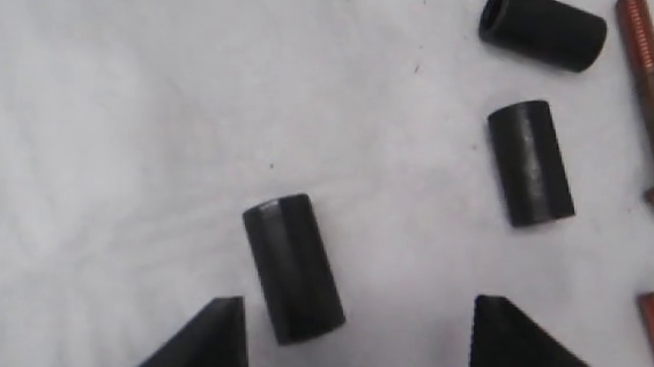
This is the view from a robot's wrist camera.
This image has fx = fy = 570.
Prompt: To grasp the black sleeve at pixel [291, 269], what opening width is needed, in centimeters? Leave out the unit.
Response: 1.8

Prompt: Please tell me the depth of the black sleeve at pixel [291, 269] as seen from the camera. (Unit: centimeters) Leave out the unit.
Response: 13.2

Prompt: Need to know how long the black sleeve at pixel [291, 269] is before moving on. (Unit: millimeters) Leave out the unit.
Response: 33

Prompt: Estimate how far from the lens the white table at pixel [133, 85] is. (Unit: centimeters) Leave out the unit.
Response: 14.2

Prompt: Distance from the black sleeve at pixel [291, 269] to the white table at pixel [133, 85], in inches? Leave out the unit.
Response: 2.4

